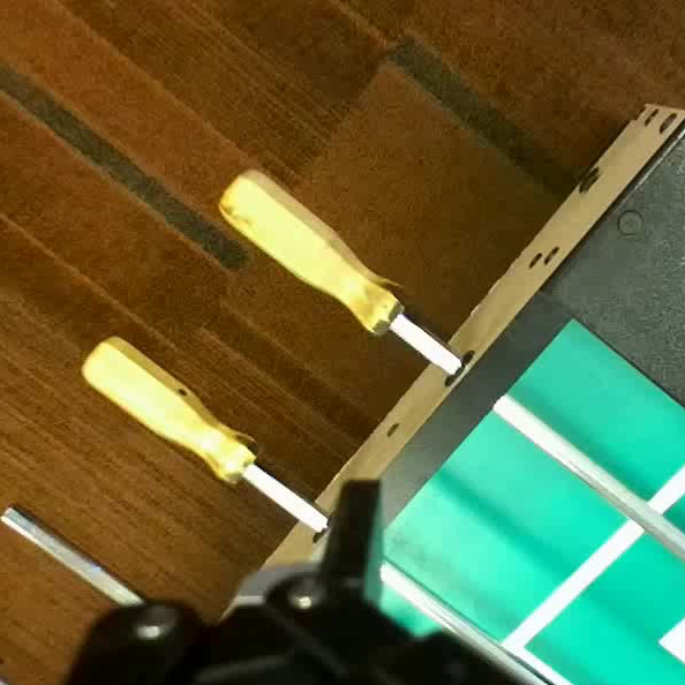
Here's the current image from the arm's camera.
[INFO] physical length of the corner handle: 0.123 m.
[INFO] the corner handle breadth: 0.036 m.
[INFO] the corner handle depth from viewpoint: 0.500 m.
